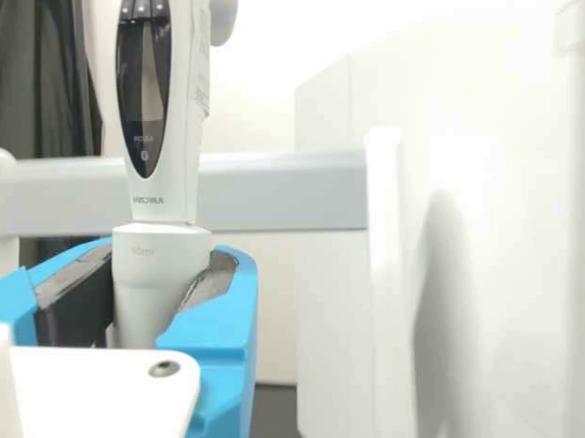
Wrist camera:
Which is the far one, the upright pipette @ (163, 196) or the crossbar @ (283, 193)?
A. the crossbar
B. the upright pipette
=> A.
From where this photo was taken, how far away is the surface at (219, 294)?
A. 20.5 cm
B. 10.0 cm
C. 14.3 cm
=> B.
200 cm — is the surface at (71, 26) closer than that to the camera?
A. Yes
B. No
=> A.
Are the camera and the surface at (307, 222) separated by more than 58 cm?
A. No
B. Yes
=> A.
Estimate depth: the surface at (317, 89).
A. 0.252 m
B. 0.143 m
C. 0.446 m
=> C.
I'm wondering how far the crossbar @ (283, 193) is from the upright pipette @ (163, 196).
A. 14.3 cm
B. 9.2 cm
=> A.
